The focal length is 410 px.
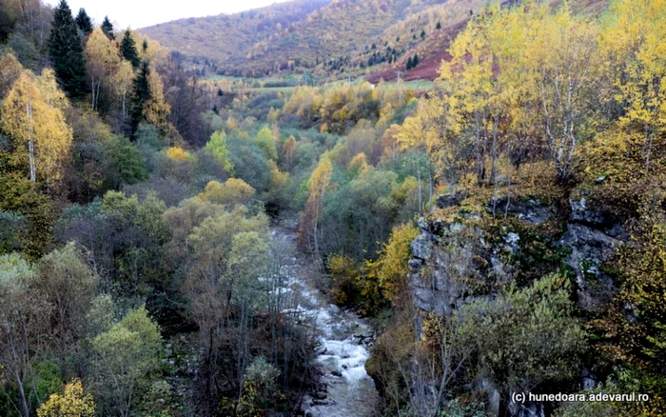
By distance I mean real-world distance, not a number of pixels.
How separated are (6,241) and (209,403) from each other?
58.1ft

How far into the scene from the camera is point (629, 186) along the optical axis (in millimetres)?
20500

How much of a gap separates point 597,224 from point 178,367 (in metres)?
27.7

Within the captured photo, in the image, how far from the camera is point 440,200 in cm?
3053

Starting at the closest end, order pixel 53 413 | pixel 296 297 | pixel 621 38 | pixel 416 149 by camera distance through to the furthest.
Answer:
pixel 53 413 < pixel 621 38 < pixel 296 297 < pixel 416 149

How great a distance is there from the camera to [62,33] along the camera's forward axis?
2069 inches

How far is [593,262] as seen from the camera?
1998 cm

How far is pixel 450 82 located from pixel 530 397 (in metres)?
20.5

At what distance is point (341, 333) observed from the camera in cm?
3594

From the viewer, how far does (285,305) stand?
30688 mm

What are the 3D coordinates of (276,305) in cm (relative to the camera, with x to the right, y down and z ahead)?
(-421, 718, 3036)

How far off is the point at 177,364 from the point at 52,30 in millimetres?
49562

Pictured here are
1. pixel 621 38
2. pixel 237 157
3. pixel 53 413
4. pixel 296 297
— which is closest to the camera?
pixel 53 413

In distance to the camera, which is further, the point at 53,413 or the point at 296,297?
the point at 296,297

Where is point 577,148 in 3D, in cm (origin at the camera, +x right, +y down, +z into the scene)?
(1507, -366, 2511)

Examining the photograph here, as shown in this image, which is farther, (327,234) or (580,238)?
(327,234)

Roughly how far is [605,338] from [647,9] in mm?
19639

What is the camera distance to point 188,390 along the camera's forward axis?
26500 mm

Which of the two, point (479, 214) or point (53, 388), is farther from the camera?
point (479, 214)

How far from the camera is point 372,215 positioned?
1746 inches

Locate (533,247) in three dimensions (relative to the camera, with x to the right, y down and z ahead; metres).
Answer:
(11.13, 2.14, 22.67)

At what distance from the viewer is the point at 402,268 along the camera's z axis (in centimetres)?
3328

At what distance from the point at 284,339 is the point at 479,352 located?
15.2m
